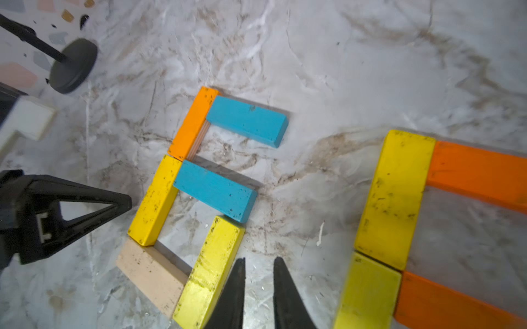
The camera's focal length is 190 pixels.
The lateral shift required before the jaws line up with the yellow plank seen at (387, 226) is 8.7 centimeters to the right.
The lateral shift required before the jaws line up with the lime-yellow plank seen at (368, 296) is 7.1 centimeters to the right.
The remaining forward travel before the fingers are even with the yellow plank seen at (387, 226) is 3.4 centimeters.
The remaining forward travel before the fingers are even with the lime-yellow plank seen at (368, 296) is 1.0 centimeters.
